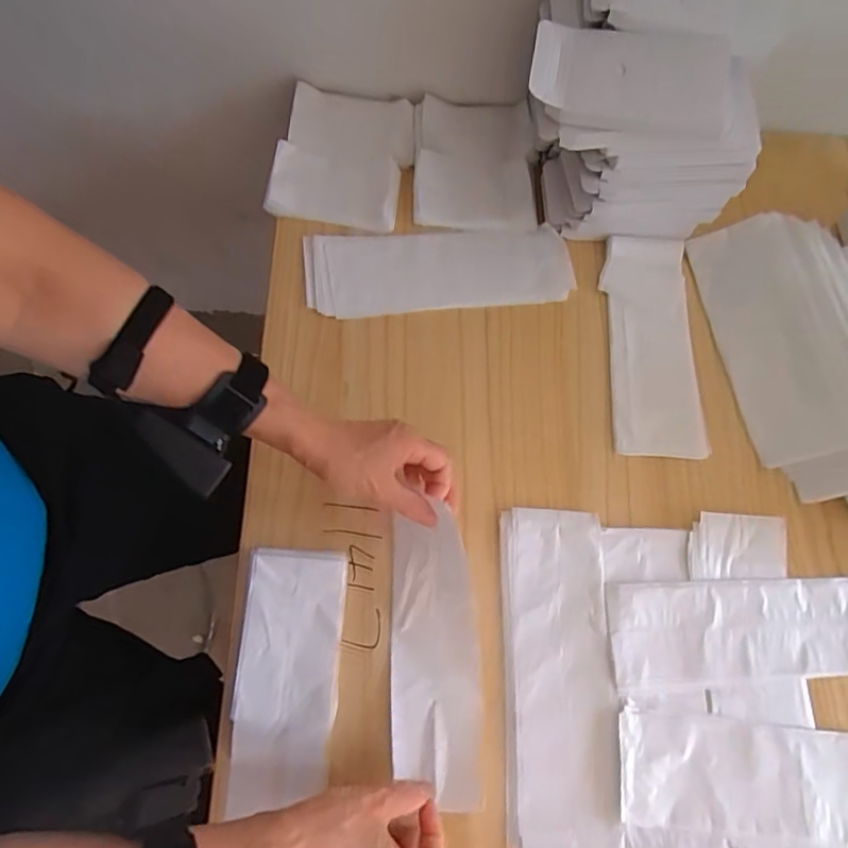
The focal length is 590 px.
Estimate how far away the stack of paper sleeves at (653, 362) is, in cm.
58.3
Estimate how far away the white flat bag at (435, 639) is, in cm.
46.5
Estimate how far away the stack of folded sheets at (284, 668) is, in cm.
46.0
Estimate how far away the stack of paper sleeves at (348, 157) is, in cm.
62.7
